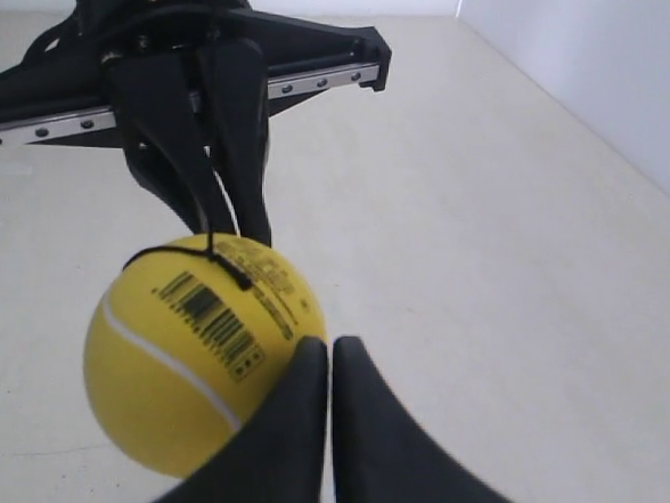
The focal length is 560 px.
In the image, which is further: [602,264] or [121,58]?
[602,264]

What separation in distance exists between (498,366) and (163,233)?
0.260 meters

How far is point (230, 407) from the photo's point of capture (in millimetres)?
113

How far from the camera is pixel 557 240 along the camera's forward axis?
47.4 cm

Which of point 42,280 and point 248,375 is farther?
point 42,280

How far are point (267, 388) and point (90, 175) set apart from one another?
1.394 ft

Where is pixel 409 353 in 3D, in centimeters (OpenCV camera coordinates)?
(4.8, 6.5, 36.4)

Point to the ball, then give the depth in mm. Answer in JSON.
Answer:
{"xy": [190, 353], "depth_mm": 112}

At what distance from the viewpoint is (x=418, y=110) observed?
64.5 centimetres

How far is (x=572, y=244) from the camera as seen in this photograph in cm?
47.2

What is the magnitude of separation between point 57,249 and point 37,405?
132 mm

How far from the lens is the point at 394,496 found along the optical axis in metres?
0.065

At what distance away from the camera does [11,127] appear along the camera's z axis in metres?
0.190

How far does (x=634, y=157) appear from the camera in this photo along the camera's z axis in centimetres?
58.8

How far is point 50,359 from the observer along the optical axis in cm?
33.5

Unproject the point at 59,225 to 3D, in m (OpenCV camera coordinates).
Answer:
(-0.208, -0.020, 0.428)

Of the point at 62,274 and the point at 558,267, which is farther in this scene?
the point at 558,267

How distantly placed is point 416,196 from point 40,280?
0.305 metres
